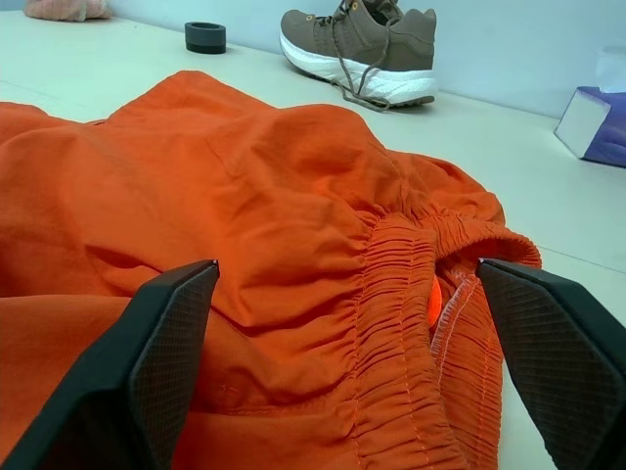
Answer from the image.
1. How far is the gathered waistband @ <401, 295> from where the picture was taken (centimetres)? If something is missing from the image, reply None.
13.5 centimetres
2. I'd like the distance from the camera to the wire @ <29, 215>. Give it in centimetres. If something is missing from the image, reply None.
None
